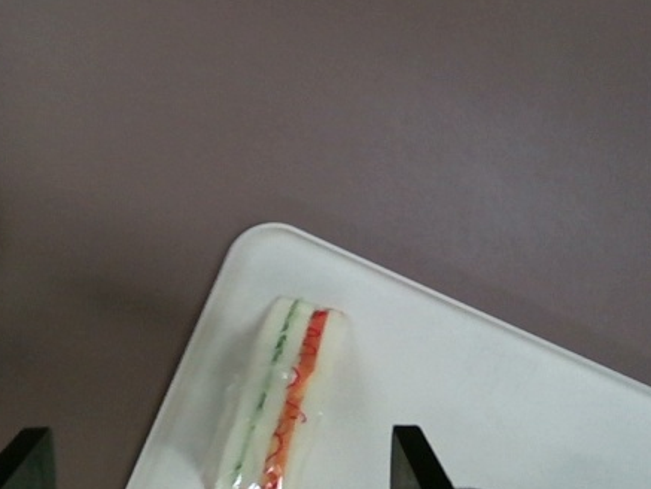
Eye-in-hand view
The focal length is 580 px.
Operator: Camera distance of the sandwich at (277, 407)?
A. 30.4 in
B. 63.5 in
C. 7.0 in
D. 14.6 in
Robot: D.
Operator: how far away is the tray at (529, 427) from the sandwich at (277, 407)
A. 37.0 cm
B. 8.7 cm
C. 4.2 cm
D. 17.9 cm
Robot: D.
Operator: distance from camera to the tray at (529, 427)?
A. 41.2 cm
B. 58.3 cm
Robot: A.
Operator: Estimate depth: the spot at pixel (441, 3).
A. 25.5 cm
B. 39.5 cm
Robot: B.
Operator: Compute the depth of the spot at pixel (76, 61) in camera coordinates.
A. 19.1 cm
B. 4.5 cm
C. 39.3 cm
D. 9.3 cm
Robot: C.
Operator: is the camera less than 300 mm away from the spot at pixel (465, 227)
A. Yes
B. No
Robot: B.
